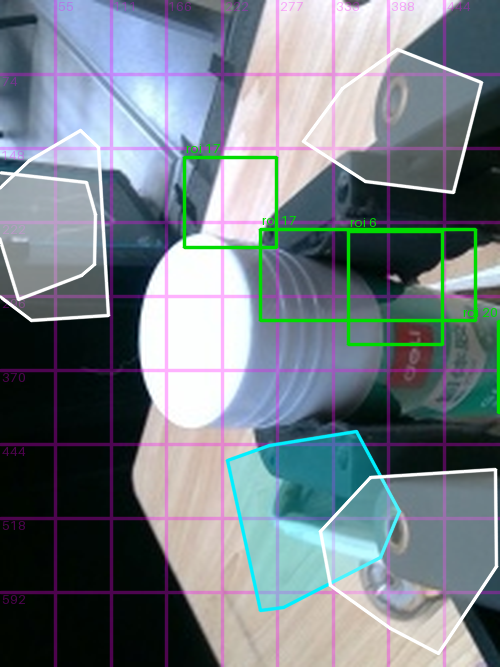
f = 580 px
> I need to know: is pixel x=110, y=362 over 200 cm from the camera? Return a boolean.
false
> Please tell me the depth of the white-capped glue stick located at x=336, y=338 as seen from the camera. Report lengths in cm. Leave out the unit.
8.1
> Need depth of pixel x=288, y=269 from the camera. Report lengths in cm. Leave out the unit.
8.2
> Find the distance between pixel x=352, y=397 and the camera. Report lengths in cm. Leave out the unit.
8.6
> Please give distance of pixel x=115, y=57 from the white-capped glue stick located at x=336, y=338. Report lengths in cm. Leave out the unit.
228.6
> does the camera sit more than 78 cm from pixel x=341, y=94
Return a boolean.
false
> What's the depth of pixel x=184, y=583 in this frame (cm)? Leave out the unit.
58.0
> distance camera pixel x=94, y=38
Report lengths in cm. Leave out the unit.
225.3
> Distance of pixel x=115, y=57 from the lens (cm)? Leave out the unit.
211.1
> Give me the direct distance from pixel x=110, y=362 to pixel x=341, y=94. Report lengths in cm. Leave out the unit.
119.2
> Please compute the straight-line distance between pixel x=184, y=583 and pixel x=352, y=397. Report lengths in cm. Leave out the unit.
56.0
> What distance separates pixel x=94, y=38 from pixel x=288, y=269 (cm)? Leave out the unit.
248.3
